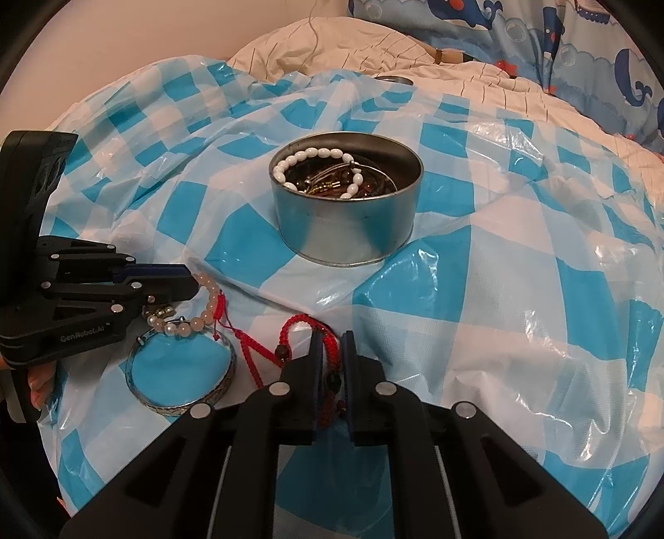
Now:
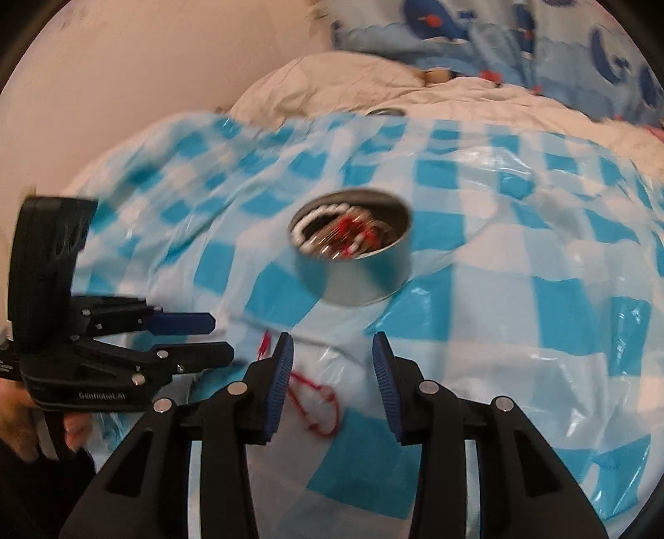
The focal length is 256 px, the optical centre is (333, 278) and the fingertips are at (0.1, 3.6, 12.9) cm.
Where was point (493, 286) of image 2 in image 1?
[514, 261]
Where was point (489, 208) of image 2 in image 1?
[500, 183]
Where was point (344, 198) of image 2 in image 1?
[338, 143]
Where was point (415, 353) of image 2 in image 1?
[411, 333]
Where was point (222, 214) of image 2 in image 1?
[199, 154]
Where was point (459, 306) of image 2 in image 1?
[473, 279]
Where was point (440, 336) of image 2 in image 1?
[447, 315]
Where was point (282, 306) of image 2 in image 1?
[250, 257]
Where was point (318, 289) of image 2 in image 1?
[297, 242]
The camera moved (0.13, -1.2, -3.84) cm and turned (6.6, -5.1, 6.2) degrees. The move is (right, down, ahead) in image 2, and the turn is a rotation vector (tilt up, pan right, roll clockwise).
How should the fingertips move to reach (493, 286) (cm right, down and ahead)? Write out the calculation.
Match in image 1: (514, 261)
Lens distortion: too large to triangulate
Estimated depth ≈ 13.9 cm
Right of the camera ≈ 10.1 cm
Down from the camera ≈ 0.5 cm
Offset = (right, down, depth) - fingertips = (10.1, 0.5, 13.9) - (0.1, 3.6, 12.9) = (10.0, -3.1, 1.0) cm
Would the fingertips close on that exact spot? no
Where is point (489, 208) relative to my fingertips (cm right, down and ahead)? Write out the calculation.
Match in image 1: (500, 183)
Lens distortion: too large to triangulate
Estimated depth ≈ 23.2 cm
Right of the camera ≈ 16.9 cm
Down from the camera ≈ -7.5 cm
Offset = (right, down, depth) - fingertips = (16.9, -7.5, 23.2) - (0.1, 3.6, 12.9) = (16.8, -11.1, 10.3) cm
Would the fingertips close on that exact spot? no
